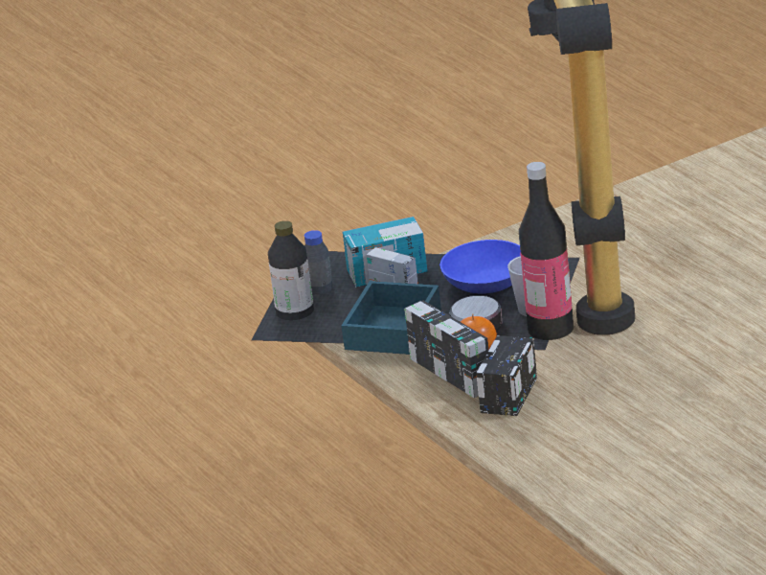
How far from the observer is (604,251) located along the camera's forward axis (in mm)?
5064

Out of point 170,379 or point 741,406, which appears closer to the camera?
point 741,406

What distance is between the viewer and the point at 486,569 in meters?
5.633

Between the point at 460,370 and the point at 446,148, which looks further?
the point at 446,148

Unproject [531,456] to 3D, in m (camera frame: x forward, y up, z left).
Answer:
(4.824, -0.260, -0.229)

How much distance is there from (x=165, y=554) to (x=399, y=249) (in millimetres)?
836

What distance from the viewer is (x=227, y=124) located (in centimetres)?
734.1

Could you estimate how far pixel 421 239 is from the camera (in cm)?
533.5

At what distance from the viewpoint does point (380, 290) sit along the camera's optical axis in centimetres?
526.1

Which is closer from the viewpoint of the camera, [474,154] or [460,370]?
[460,370]

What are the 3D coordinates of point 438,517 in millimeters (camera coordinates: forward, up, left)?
(5796, -426, -102)

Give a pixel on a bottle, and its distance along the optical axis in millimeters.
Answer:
(545, 263), 5053 millimeters

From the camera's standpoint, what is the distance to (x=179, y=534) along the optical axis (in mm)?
5840

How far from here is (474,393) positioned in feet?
16.362

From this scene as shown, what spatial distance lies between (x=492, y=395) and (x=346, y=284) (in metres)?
0.525

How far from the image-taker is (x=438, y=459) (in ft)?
19.591

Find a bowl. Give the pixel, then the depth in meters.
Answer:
(480,265), 5.349 meters

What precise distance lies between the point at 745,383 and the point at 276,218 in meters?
2.141

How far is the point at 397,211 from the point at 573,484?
219.2 centimetres
